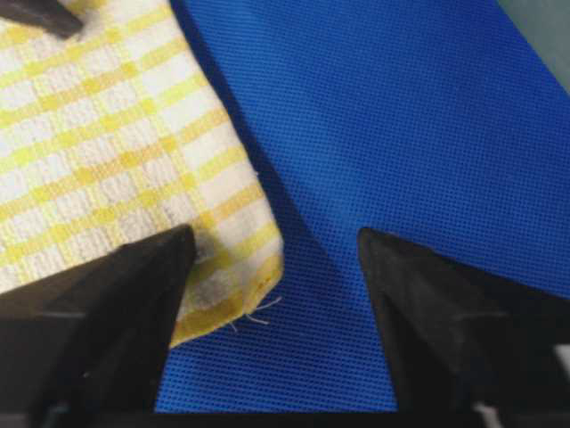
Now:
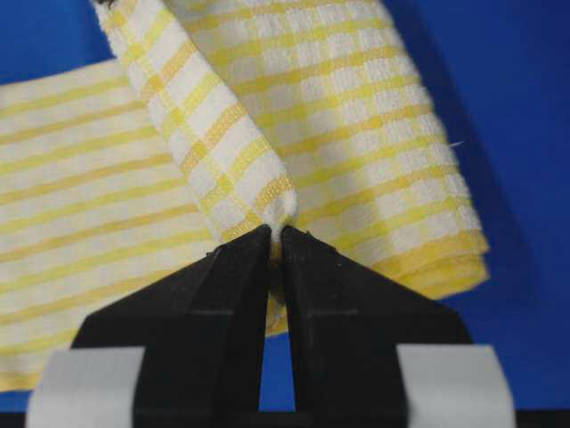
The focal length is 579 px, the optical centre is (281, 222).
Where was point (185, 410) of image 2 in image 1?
on the gripper
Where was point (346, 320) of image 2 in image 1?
on the gripper
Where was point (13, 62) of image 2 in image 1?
out of view
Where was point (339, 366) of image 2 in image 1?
on the gripper
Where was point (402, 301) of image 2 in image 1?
on the gripper
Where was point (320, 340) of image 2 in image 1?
on the gripper
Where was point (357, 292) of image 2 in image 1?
on the gripper
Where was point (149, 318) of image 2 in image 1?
on the gripper
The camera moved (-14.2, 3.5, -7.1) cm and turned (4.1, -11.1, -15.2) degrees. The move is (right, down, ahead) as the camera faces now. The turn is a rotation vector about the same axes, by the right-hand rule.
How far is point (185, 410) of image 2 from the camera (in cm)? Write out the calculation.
In image 1: it moves with the camera, so can't triangulate
Estimated depth ≈ 6.6 cm
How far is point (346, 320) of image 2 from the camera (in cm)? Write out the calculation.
In image 1: it moves with the camera, so can't triangulate
Estimated depth ≈ 8.5 cm
